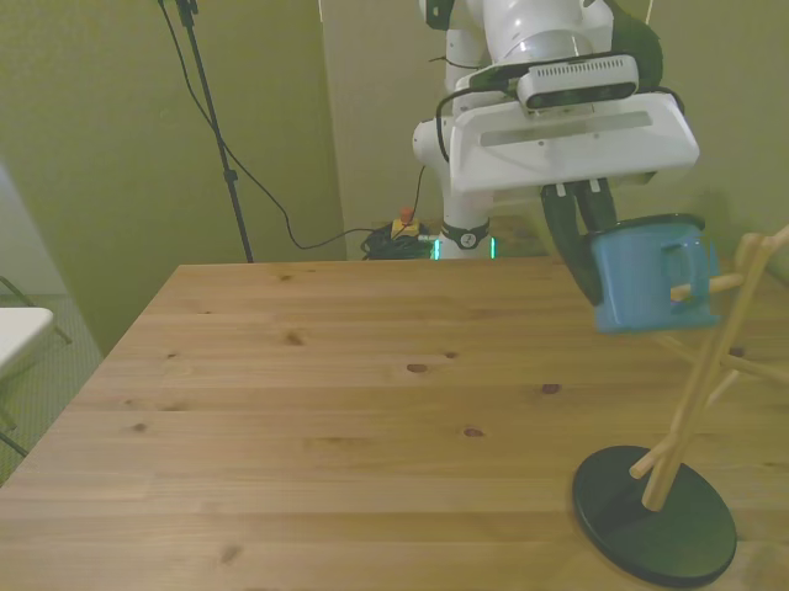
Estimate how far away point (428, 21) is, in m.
0.824
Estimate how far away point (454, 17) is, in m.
0.805
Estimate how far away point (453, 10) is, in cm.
79.4
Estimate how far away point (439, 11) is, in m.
0.794
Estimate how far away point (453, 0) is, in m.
0.782
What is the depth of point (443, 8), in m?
0.787
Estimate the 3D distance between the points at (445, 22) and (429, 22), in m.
0.029
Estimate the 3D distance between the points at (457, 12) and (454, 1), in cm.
1.9
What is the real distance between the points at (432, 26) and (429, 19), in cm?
1.8
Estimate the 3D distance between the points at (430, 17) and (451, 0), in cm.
4.4
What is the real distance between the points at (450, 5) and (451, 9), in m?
0.006
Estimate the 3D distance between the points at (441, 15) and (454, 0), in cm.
2.9
